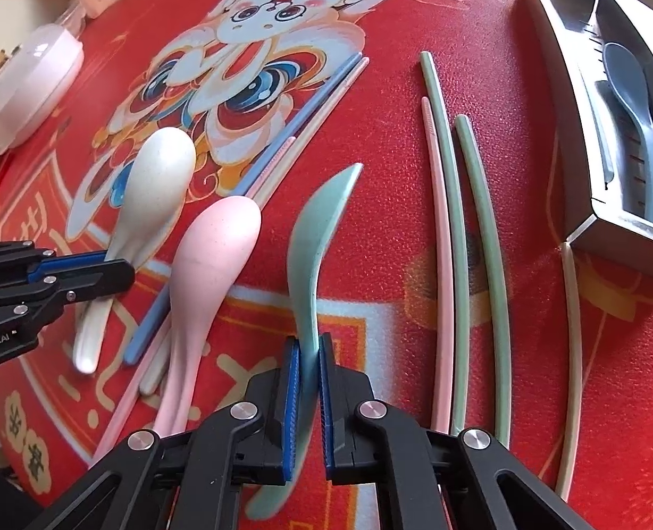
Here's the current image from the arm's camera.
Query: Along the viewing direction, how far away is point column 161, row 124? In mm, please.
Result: 203
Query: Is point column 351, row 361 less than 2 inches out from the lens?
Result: No.
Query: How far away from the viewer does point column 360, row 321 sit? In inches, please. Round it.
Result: 5
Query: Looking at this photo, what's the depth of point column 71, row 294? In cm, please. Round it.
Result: 12
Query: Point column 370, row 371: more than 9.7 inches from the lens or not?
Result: No.
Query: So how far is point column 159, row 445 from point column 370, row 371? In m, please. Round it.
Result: 0.08
